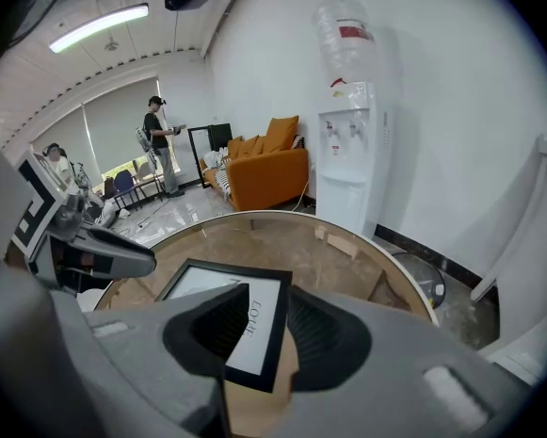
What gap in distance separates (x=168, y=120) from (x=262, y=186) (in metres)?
2.940

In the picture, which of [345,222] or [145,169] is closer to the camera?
[345,222]

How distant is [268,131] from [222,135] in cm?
149.8

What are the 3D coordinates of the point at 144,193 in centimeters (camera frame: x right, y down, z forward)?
(-273.3, -52.2, 231.3)

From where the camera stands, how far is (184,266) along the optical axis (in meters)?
0.233

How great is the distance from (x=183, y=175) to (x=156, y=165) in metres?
0.619

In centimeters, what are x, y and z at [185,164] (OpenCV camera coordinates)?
(-190.2, -117.4, 260.2)

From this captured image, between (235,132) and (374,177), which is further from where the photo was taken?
(235,132)

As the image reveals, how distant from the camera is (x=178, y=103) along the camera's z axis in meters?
2.024

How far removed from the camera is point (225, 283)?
0.660 ft

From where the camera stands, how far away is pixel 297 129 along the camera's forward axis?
109.7 centimetres

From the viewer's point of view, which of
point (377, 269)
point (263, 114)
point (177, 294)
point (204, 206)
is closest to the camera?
point (177, 294)

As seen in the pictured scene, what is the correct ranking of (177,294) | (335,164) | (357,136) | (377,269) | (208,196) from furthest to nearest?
(208,196) > (335,164) > (357,136) > (377,269) > (177,294)

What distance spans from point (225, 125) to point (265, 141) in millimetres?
1525

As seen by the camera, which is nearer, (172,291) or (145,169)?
(172,291)

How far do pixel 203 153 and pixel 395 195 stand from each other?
2753 millimetres

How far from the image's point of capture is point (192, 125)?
2357 mm

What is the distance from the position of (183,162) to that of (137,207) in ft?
4.470

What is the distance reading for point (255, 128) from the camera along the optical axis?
1.605m

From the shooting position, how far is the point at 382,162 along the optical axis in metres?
0.526

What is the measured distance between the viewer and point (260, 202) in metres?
1.059

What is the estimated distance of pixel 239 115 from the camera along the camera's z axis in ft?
5.879

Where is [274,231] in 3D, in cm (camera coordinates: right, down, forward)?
(0.3, 3.4, 38.9)
